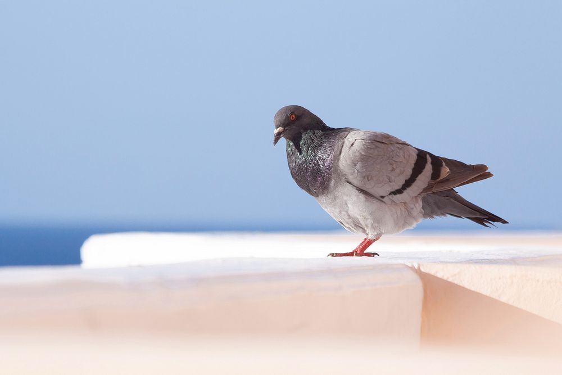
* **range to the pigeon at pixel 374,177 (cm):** 118.7
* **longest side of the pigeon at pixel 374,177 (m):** 0.310
